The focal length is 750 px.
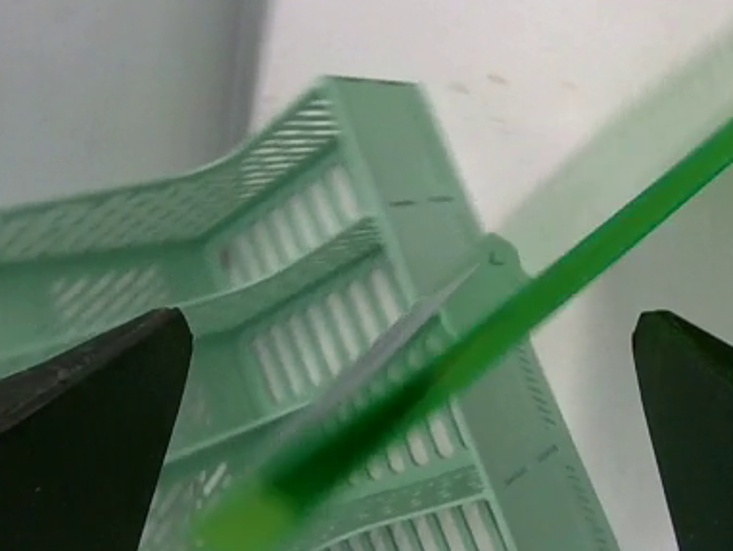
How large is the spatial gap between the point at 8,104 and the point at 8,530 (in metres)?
0.50

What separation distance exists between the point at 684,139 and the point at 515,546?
8.87 inches

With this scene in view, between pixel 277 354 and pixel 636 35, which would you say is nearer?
pixel 636 35

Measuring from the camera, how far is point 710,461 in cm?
10.6

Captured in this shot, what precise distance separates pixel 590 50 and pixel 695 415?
0.33 meters

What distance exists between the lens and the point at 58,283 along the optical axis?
544 mm

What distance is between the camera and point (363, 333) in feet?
1.76

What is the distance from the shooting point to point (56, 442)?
0.10 m

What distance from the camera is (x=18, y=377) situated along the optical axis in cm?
11.1

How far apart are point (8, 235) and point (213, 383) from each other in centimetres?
19.0

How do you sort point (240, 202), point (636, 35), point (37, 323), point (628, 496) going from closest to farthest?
point (636, 35) < point (628, 496) < point (37, 323) < point (240, 202)

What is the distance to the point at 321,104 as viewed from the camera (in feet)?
1.46

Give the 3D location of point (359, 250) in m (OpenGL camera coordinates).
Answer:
(-0.003, 0.017, -0.492)

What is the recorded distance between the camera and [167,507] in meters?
0.54

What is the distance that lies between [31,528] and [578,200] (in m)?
0.37

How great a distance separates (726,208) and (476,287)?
5.59 inches

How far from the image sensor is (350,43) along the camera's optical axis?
51.6cm

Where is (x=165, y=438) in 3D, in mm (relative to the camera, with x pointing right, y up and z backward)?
(-37, -30, -144)

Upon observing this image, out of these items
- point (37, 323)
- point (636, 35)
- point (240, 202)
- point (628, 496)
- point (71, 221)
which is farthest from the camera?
point (240, 202)

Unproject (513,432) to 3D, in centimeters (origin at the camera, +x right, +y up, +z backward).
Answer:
(8.1, -8.6, -40.8)

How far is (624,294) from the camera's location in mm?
408

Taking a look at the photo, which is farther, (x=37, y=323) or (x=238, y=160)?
(x=37, y=323)

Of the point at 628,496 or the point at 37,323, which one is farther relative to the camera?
the point at 37,323
